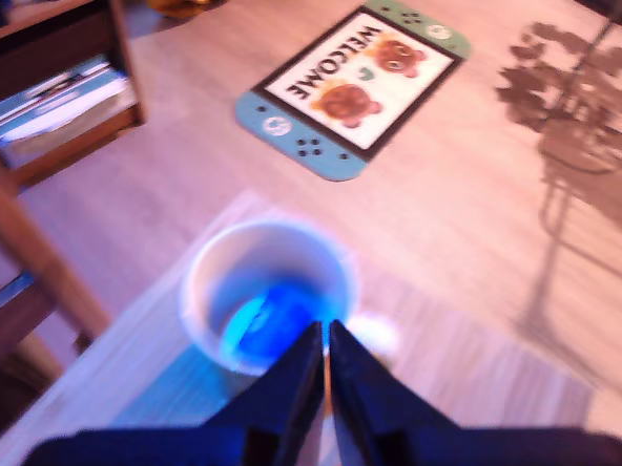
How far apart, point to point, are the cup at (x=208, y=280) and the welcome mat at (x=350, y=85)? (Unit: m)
Approximately 1.41 metres.

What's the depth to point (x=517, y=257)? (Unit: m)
1.27 metres.

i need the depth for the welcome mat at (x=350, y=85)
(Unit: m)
Depth: 1.55 metres.

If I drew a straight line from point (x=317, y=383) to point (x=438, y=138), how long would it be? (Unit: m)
Around 1.47 metres, point to point.

